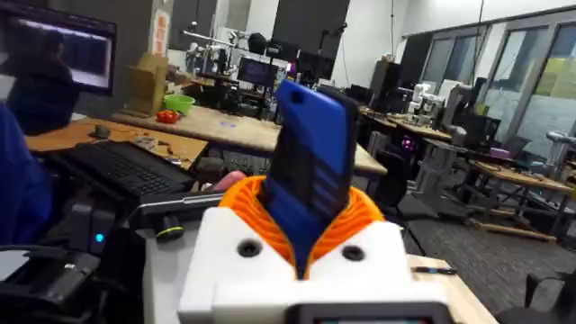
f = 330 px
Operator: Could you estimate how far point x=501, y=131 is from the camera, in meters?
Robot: The depth is 4.80 m.
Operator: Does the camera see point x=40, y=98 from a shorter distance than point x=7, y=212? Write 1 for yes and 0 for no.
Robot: 0
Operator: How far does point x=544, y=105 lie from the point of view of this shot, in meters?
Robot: It's 4.31 m away.
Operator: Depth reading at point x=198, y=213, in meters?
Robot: Around 0.26 m.
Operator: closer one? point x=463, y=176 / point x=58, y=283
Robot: Point x=58, y=283 is closer to the camera.
